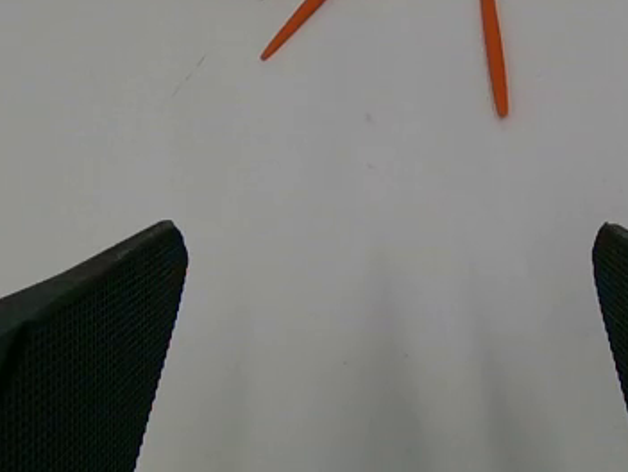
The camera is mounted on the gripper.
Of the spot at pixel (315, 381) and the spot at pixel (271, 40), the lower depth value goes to the spot at pixel (315, 381).
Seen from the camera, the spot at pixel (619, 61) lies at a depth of 0.31 m.
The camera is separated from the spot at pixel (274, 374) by 0.29 m.
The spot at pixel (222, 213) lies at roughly 0.34 m from the camera.
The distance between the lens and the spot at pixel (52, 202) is 0.37 m.
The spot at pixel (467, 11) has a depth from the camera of 0.35 m.
